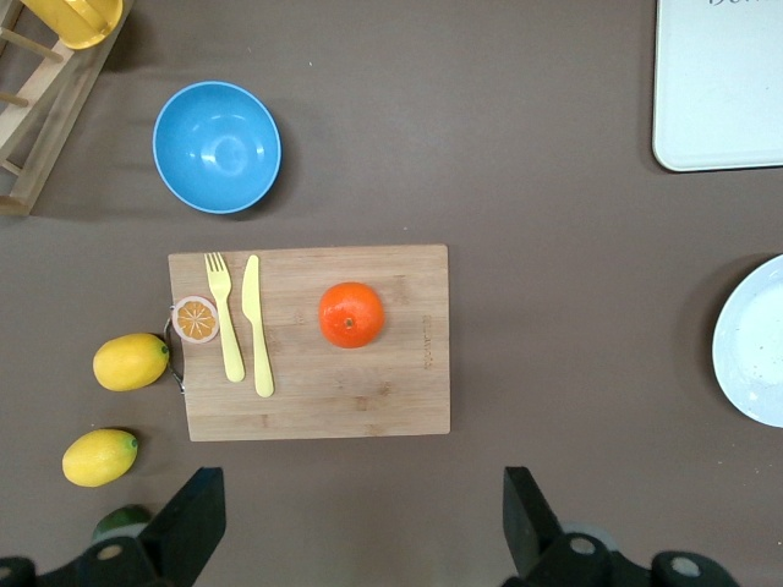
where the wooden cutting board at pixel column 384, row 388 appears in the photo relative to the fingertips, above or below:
above
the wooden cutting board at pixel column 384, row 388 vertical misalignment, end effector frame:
85 millimeters down
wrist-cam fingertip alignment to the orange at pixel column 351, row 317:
37 millimeters to the left, then 12 millimeters up
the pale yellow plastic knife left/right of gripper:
left
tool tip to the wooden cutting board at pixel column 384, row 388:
425 millimeters
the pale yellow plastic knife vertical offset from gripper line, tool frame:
37 millimeters up
